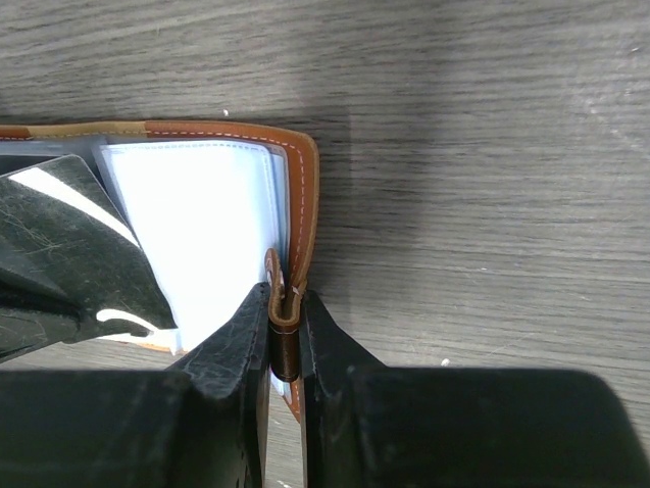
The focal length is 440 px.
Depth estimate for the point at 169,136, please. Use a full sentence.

From the lens, the point at 169,136 is about 12.8 centimetres away.

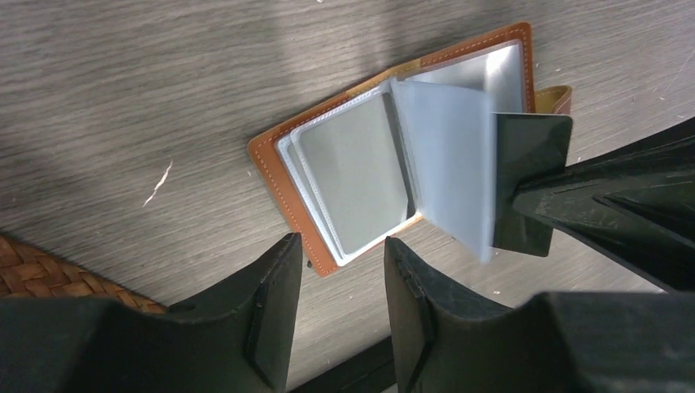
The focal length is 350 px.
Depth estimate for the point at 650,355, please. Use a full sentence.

From the lens, the point at 650,355 is about 3.1 centimetres away.

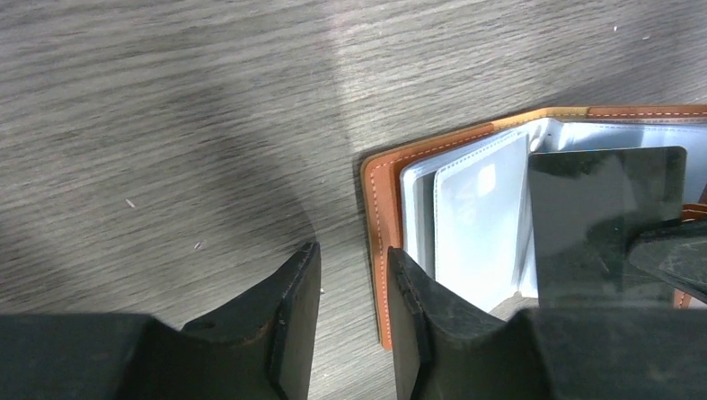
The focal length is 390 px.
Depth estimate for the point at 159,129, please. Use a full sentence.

From the lens, the point at 159,129 is about 11.2 centimetres away.

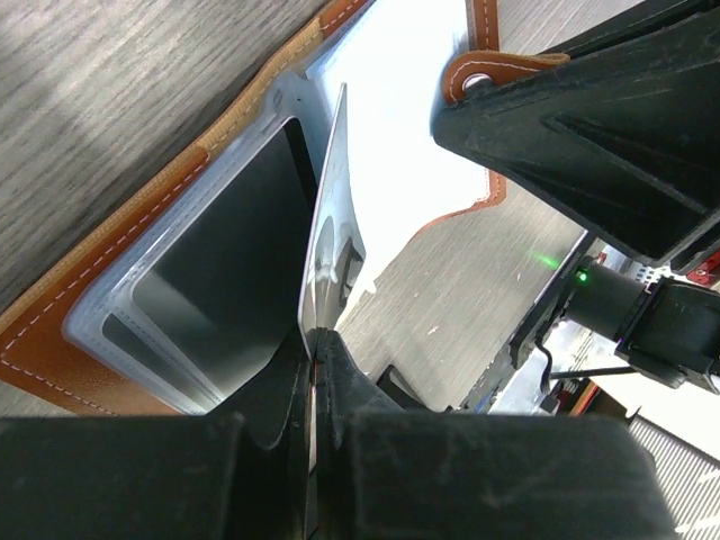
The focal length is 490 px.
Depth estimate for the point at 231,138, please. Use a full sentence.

From the lens, the point at 231,138 is about 10.7 centimetres away.

